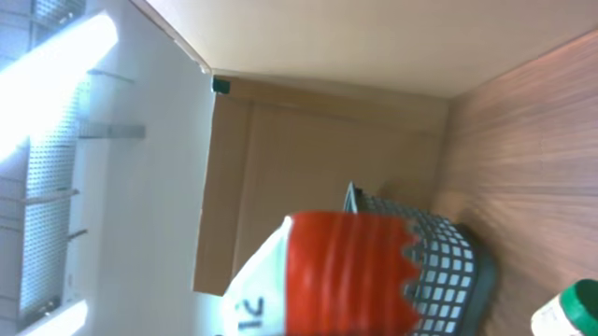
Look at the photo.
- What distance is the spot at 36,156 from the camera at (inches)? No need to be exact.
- 71 inches
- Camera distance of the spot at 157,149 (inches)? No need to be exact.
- 99 inches
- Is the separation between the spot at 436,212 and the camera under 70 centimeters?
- Nope
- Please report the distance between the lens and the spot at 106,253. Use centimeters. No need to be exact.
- 258 centimeters
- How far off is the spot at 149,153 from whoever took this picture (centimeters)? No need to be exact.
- 253 centimeters
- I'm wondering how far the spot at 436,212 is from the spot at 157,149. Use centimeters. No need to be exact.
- 229 centimeters
